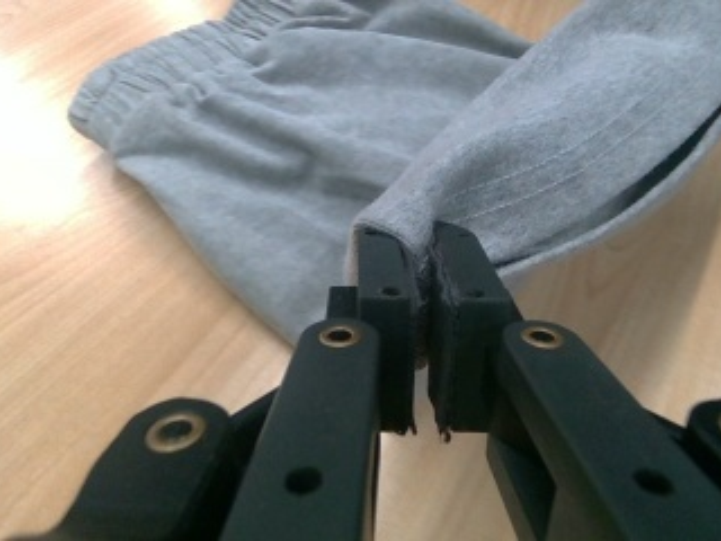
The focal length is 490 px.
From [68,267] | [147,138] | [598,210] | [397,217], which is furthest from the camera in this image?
[147,138]

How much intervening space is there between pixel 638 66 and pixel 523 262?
7.5 centimetres

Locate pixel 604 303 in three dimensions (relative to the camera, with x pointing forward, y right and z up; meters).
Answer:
(0.204, 0.105, -0.014)

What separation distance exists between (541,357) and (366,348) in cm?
2.6

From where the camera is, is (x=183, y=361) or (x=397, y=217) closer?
(x=397, y=217)

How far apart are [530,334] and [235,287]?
161 mm

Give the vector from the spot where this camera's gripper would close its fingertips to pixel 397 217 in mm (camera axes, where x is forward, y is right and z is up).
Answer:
(1, -1, 7)

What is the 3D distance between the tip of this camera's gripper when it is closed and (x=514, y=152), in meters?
0.044

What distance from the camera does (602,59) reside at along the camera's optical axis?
14.9cm

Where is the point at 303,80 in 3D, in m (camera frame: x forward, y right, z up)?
(0.279, -0.032, 0.108)

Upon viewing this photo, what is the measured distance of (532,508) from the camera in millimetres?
68

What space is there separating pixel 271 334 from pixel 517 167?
124 mm

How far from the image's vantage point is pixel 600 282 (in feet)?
0.688

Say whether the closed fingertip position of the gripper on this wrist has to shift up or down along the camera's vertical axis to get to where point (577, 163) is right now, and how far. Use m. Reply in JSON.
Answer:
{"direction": "up", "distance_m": 0.024}

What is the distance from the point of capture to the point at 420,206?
0.111 metres

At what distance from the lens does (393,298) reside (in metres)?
0.082

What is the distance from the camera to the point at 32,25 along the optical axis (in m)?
0.372

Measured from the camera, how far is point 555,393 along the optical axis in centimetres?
6.3

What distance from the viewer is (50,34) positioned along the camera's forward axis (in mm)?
362

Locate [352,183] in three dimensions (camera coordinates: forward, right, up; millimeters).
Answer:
(234, -3, 41)

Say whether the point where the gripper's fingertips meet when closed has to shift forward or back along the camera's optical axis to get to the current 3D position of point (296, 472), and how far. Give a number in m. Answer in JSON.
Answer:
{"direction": "back", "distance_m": 0.055}

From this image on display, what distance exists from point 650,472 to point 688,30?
0.169m

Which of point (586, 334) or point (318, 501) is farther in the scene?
point (586, 334)

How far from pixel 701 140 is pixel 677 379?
0.305 ft

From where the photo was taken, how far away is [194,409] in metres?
0.064

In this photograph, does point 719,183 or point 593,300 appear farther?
point 719,183

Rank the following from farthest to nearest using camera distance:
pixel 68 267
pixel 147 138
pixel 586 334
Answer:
pixel 147 138 > pixel 68 267 > pixel 586 334
